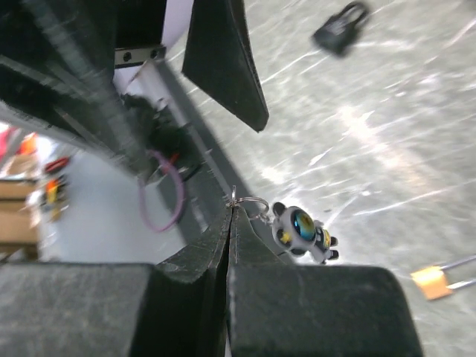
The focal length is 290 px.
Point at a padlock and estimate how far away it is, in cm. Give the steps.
Pixel: (339, 31)
Opposite edges: (333, 15), (355, 38)
Apparent size = √((355 − 333)² + (38 − 15)²) = 32 px
Real size ≈ 5.1 cm
Depth = focal length × real size ÷ apparent size = 290 × 5.1 ÷ 32 = 46.2 cm
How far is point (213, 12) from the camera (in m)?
0.169
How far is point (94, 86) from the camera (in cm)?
11.2
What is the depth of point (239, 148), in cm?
52.3
